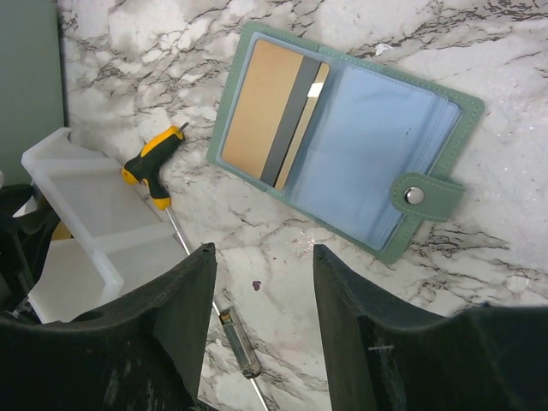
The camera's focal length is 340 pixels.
<question>which direction should the gripper slide sideways so it gets farther from the gold credit card @ (x=284, y=80)?</question>
<answer>left</answer>
<question>Would the fingertips overshoot the level of the gold credit card @ (x=284, y=80) were the gripper moved 20 cm forward along its axis? Answer yes or no.</question>
<answer>Yes</answer>
<question>Which way do you shift the gripper sideways to widen the gap between it and the sage-green card holder @ (x=353, y=140)?</question>
<answer>left</answer>
